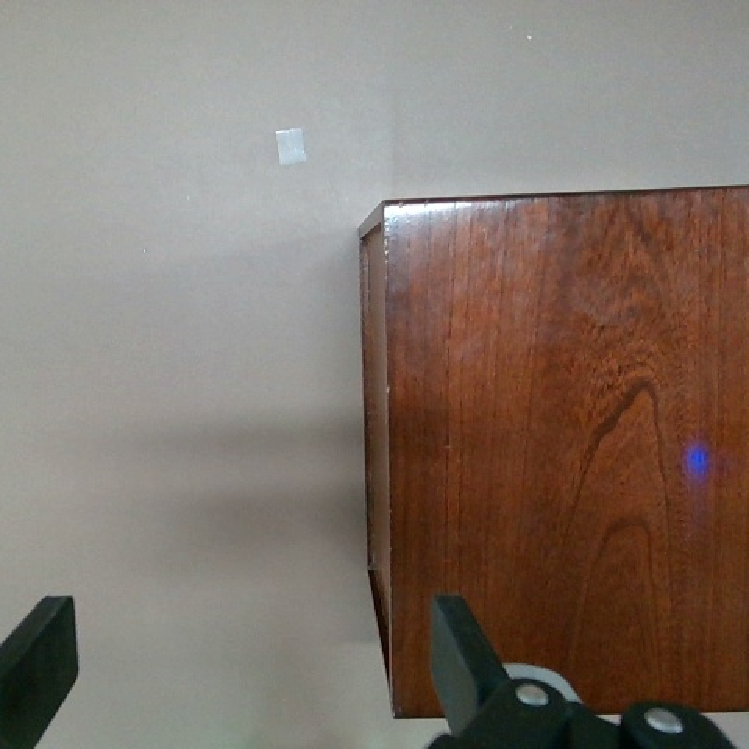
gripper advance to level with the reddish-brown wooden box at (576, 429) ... 211 mm.
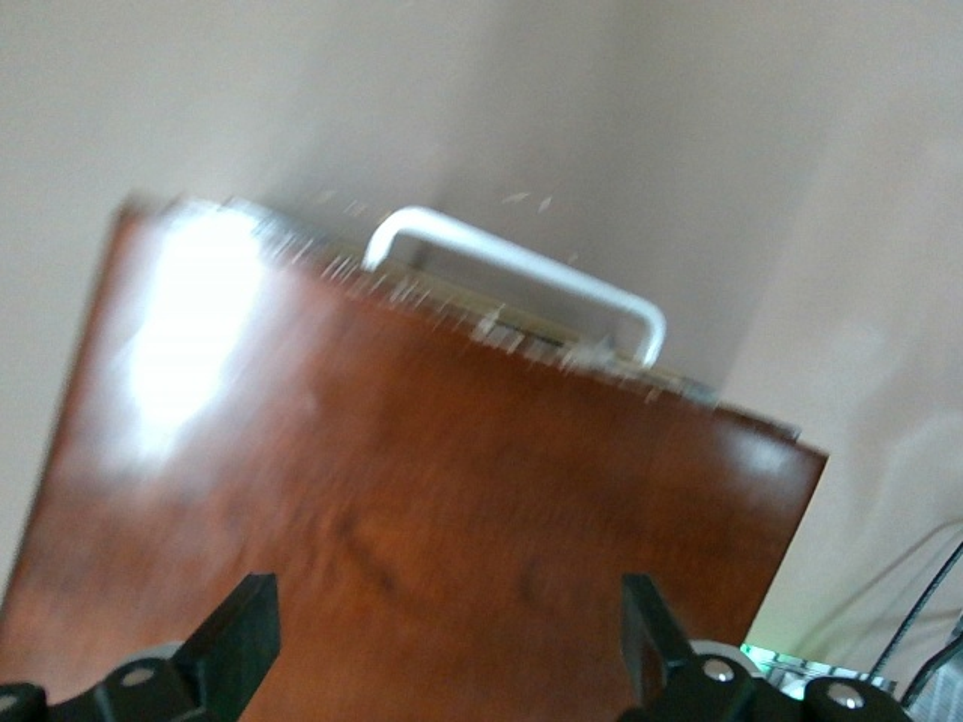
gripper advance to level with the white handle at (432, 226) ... 144 mm.
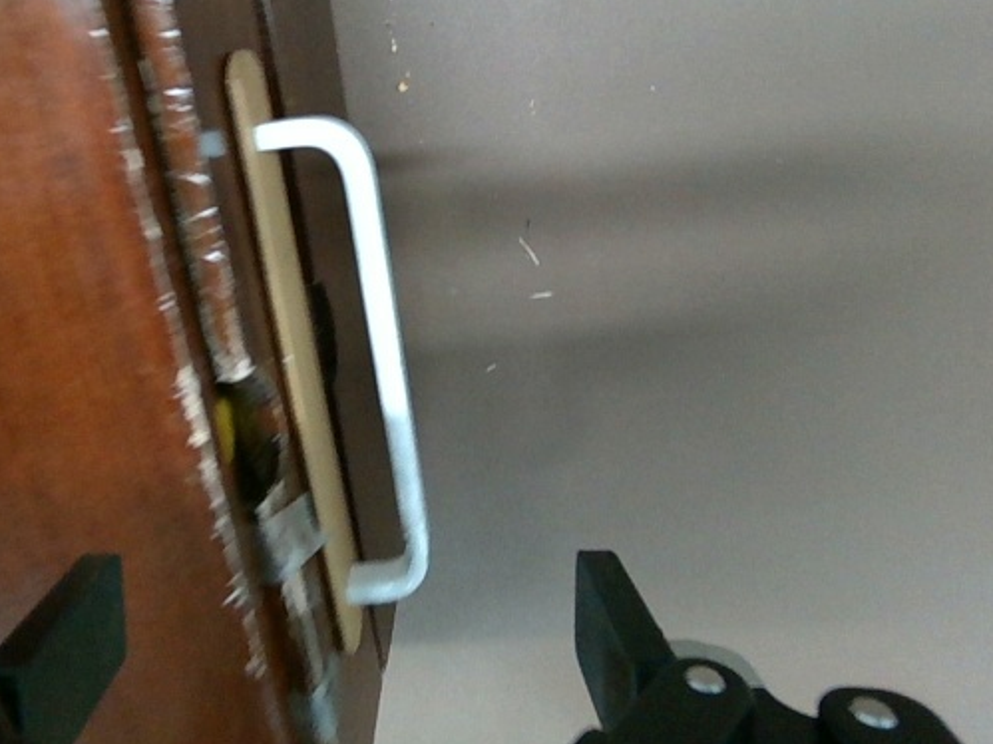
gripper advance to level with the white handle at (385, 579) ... 98 mm.
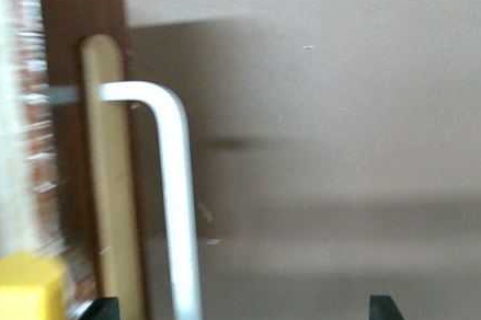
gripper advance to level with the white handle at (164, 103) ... 17 mm.
